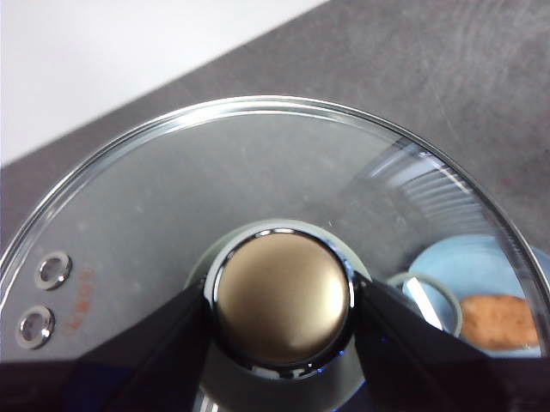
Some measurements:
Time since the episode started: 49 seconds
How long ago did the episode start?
49 seconds ago
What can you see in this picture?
I see a round glass lid with a metal rim and a knob held up close, with a blue plate carrying a brownish-orange item visible through it on a dark grey surface.
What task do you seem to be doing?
I seem to be gripping a glass lid by its knob, either to lift it or put it in place.
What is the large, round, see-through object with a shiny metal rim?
It's a glass lid, like one for a pot or pan.
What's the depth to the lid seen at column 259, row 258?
10.7 cm
